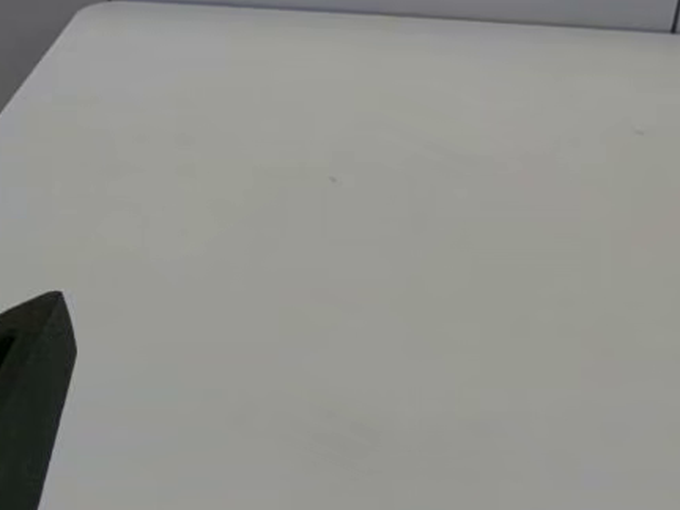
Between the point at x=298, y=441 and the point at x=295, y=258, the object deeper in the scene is the point at x=295, y=258.
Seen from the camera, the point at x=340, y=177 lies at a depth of 21.9in.
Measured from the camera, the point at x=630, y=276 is 19.1in away.
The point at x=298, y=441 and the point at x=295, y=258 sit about 4.9in from each other.
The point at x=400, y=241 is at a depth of 19.9in.
